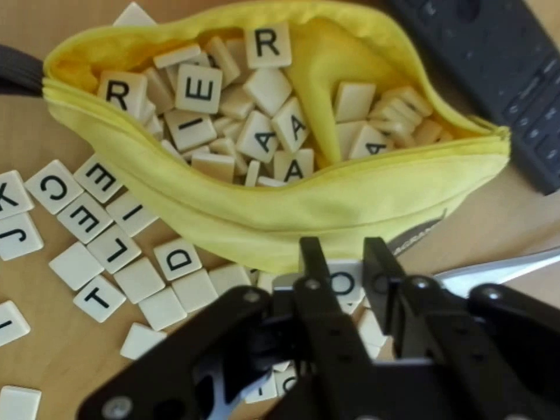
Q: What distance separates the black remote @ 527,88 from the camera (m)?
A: 0.210
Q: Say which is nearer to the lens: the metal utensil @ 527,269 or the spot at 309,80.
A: spot at 309,80
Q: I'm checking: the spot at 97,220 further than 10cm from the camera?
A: yes
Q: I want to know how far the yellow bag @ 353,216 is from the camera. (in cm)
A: 18.2
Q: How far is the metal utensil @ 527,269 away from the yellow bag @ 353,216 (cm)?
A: 14.1
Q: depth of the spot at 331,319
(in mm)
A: 103
